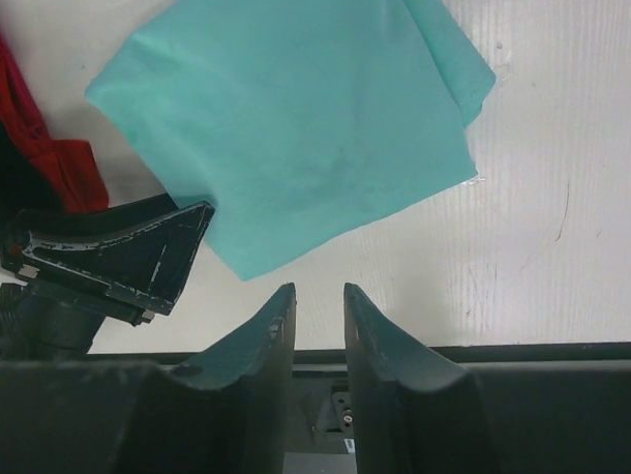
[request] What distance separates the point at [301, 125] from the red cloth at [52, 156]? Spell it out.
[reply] Twenty-one centimetres
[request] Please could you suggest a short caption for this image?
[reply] Gripper above a teal cloth
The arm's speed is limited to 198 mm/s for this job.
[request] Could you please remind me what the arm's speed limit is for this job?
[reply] The arm's speed limit is 198 mm/s.
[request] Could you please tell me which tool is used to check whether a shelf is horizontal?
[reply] A spirit level
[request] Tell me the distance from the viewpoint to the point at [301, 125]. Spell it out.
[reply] Twenty-nine centimetres
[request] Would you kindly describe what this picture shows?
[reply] A teal cloth lies on a pale surface, with dark gripper fingers at the bottom edge, and a black device and something red at the left.
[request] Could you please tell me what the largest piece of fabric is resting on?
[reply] The teal cloth is resting on a pale, whitish surface.
